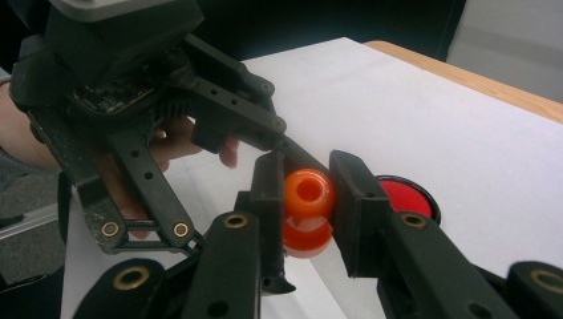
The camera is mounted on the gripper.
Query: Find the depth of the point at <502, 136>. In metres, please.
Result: about 0.312 metres
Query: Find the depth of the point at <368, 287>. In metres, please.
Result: about 0.192 metres
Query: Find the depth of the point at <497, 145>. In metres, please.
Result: about 0.300 metres
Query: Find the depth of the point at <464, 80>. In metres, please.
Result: about 0.454 metres
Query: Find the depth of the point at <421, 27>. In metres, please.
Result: about 1.063 metres
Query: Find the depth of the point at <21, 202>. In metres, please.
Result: about 1.130 metres
